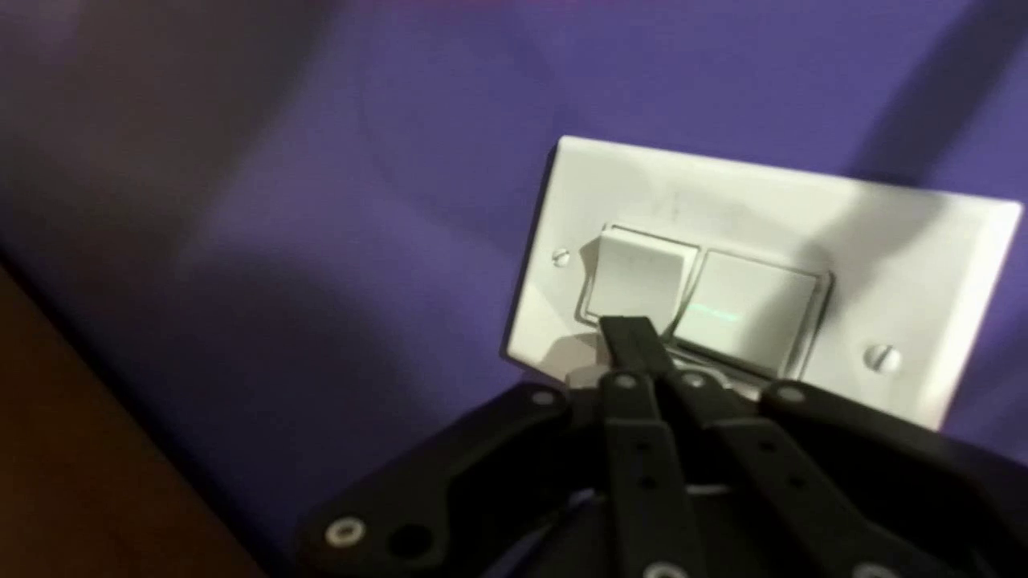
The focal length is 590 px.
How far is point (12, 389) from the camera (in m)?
0.399
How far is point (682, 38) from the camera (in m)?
0.169
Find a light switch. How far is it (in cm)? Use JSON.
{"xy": [875, 265], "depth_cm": 13.4}
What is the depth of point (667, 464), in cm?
9.3
